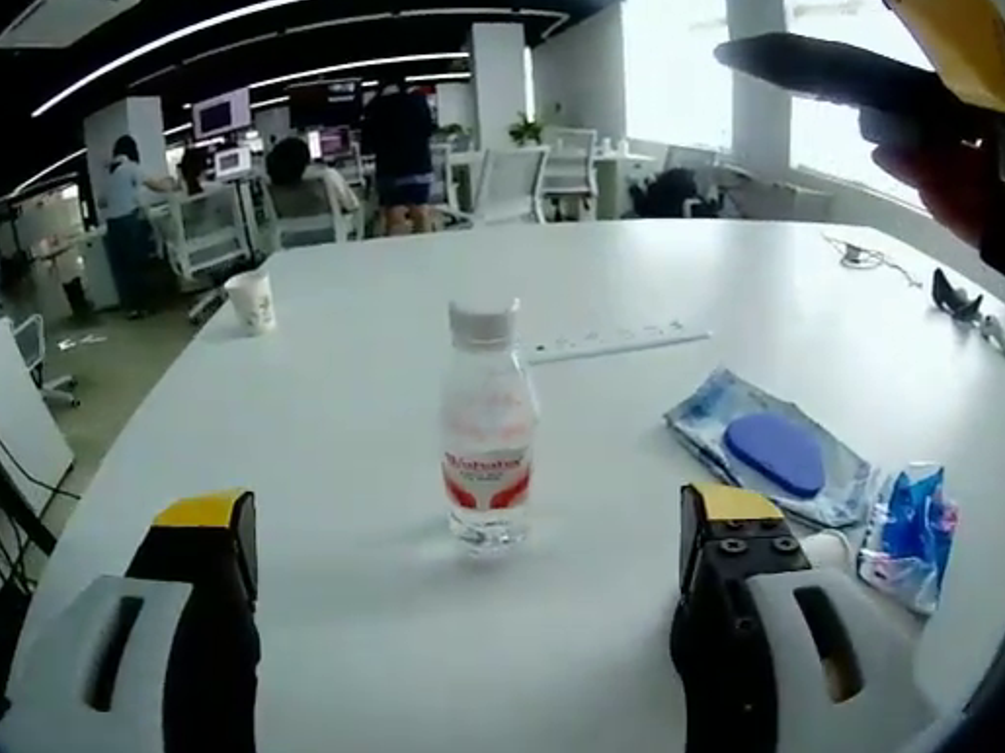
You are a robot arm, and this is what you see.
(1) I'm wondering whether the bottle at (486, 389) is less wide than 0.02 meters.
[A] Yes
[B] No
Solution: [B] No
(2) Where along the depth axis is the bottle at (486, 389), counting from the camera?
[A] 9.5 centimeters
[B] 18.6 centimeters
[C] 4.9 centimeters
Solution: [B] 18.6 centimeters
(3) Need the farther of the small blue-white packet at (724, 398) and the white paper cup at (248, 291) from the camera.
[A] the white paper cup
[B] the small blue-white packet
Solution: [A] the white paper cup
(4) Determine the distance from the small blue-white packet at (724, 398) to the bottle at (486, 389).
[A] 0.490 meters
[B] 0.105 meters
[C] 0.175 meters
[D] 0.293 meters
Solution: [D] 0.293 meters
